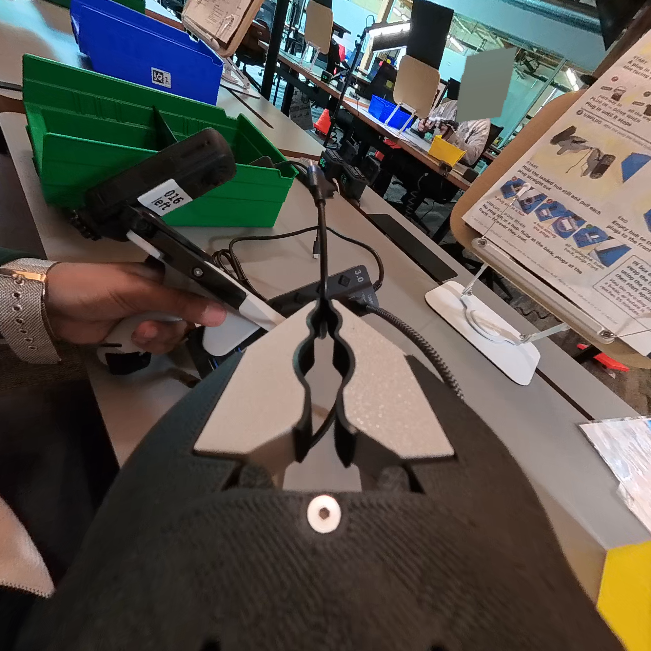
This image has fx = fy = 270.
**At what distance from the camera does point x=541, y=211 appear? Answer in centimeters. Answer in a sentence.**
Point x=541, y=211 lies at roughly 37.4 cm from the camera.

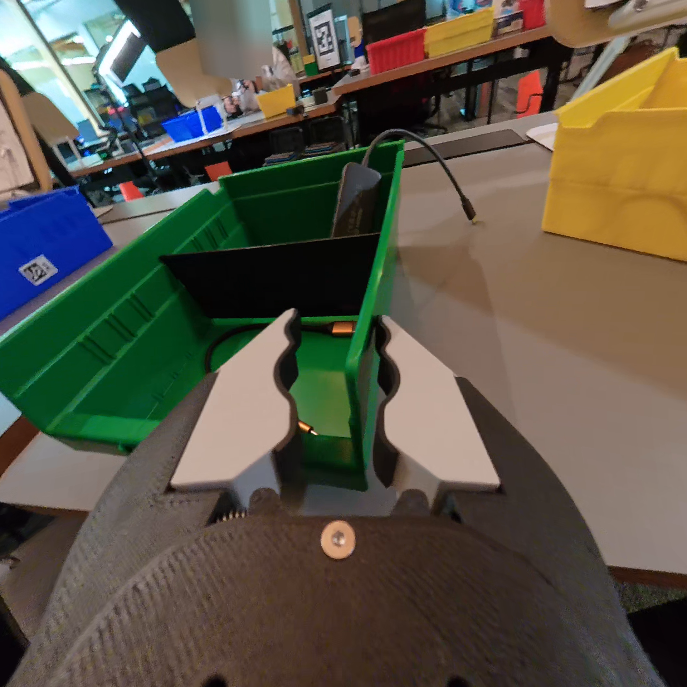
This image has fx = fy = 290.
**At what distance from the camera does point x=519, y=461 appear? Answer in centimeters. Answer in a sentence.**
Point x=519, y=461 lies at roughly 6.7 cm from the camera.

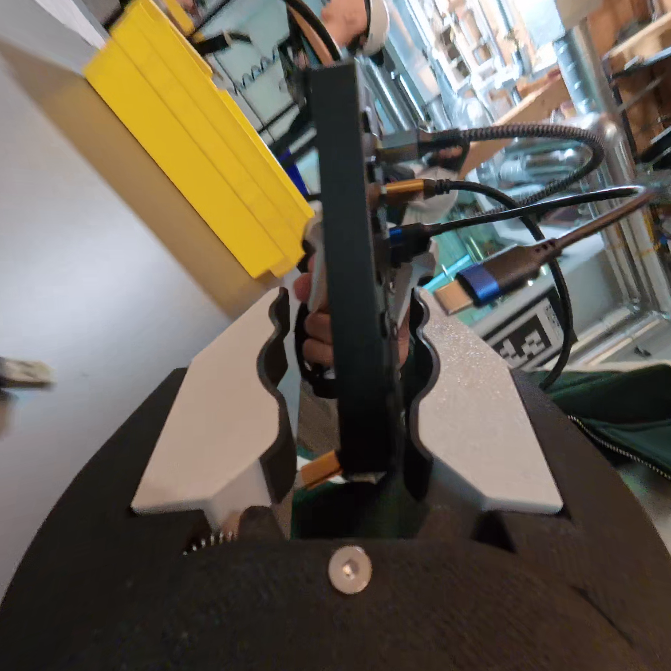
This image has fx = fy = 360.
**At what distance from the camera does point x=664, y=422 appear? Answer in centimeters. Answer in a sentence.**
Point x=664, y=422 lies at roughly 28.8 cm from the camera.

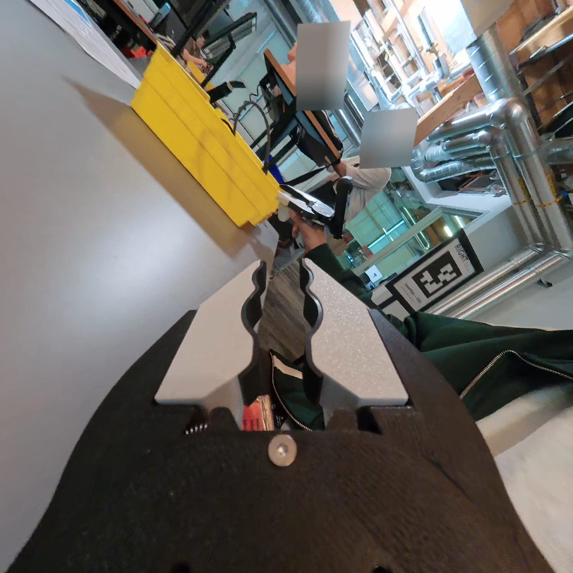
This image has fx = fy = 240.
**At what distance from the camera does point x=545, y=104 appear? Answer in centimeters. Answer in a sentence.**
Point x=545, y=104 lies at roughly 244.3 cm from the camera.

